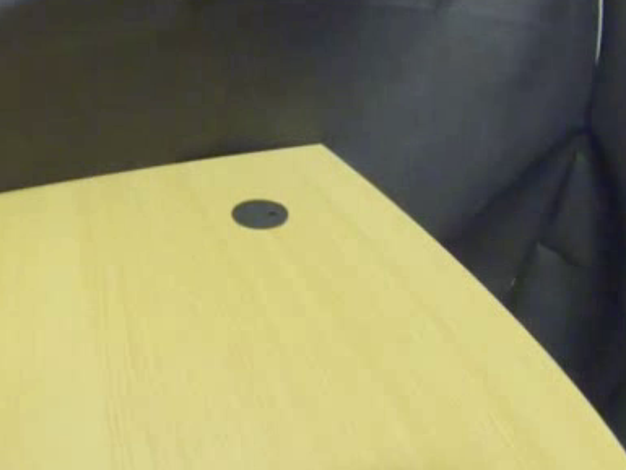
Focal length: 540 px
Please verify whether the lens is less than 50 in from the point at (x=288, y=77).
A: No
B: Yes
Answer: B
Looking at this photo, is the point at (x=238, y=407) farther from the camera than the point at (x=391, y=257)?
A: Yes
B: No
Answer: B
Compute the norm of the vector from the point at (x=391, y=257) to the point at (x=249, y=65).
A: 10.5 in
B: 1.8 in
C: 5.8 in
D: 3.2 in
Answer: A
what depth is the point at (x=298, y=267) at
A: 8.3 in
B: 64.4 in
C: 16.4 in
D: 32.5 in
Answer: C
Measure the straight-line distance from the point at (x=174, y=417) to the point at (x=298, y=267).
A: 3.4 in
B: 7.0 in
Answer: B
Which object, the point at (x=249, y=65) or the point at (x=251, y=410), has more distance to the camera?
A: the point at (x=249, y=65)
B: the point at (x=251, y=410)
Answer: A
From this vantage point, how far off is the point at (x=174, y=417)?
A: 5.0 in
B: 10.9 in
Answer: B
